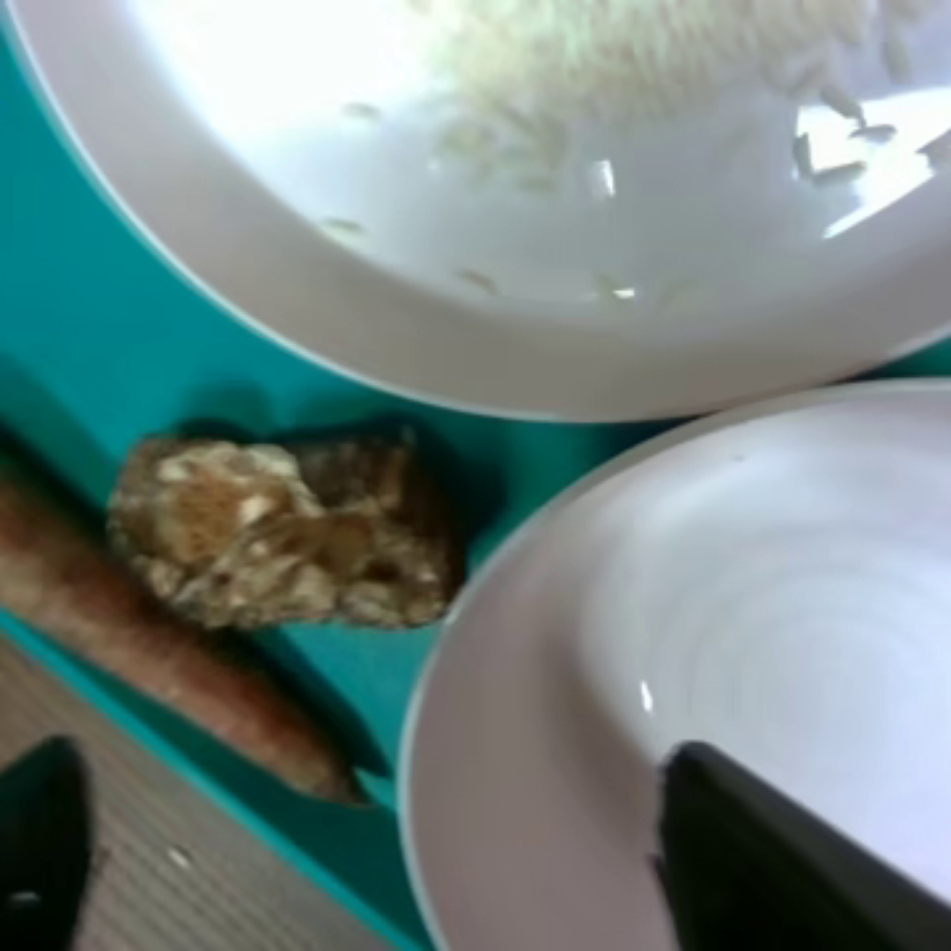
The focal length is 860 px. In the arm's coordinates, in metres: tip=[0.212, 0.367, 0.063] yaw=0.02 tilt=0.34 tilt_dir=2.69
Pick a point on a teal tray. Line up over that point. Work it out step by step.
Teal tray: pixel (77, 342)
Where the gripper would land: (419, 695)
Error right in the picture ≈ -0.085 m
Error up in the picture ≈ 0.038 m
Picture right, in the arm's axes = (cos(yaw), sin(yaw)) = (cos(0.02), sin(0.02)) = (1.000, 0.020)
Picture up, in the arm's axes = (-sin(yaw), cos(yaw)) = (-0.020, 1.000)
Move = error right × picture right + error up × picture up = -0.085 × (1.000, 0.020) + 0.038 × (-0.020, 1.000) = (-0.086, 0.036) m
New position = tip + move = (0.212, 0.367) + (-0.086, 0.036) = (0.126, 0.403) m
Length of the move = √((-0.086)² + 0.036²) = 0.093 m
Lined up to begin with (within 0.02 m)? 0.093 ≥ 0.02, so no
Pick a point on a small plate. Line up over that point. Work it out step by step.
Small plate: pixel (875, 585)
Where the gripper would land: (419, 695)
Error right in the picture ≈ 0.061 m
Error up in the picture ≈ 0.007 m
Picture right, in the arm's axes = (cos(yaw), sin(yaw)) = (cos(0.02), sin(0.02)) = (1.000, 0.020)
Picture up, in the arm's axes = (-sin(yaw), cos(yaw)) = (-0.020, 1.000)
Move = error right × picture right + error up × picture up = 0.061 × (1.000, 0.020) + 0.007 × (-0.020, 1.000) = (0.061, 0.008) m
New position = tip + move = (0.212, 0.367) + (0.061, 0.008) = (0.273, 0.375) m
Length of the move = √(0.061² + 0.008²) = 0.062 m
Lined up to begin with (within 0.02 m)? 0.062 ≥ 0.02, so no
